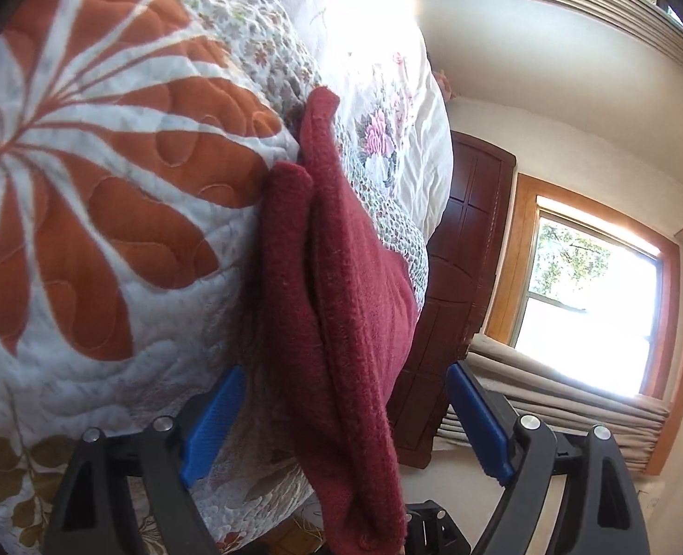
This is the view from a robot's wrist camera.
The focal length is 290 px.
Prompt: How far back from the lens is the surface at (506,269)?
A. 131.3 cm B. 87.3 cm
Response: A.

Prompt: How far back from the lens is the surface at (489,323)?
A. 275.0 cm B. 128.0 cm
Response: B.

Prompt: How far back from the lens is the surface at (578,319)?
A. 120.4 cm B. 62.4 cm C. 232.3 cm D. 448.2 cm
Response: A.

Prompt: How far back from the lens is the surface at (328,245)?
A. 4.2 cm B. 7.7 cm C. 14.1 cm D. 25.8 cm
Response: C.

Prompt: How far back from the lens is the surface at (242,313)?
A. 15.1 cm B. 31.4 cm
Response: A.

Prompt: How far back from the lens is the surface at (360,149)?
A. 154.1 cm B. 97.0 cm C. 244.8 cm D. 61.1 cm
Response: D.

